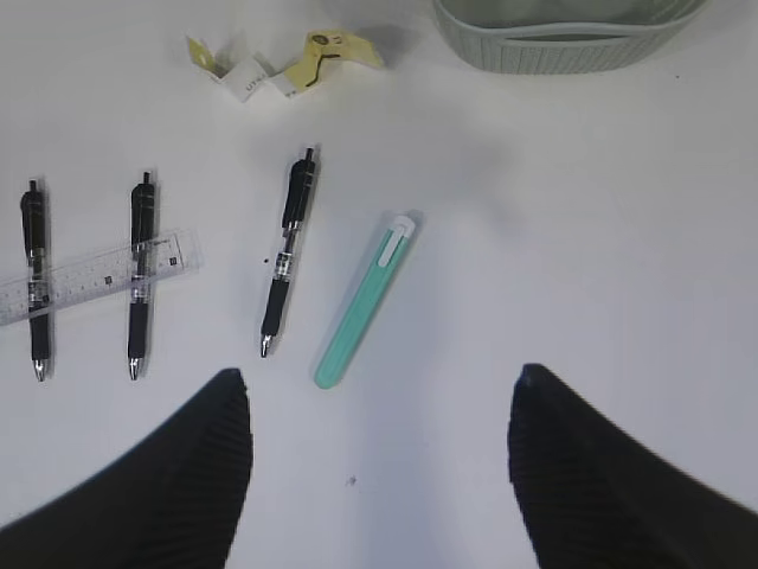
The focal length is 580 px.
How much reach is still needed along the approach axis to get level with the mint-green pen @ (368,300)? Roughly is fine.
24 centimeters
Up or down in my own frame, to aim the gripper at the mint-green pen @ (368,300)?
down
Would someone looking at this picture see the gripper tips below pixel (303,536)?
no
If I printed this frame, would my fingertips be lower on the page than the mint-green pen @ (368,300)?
yes
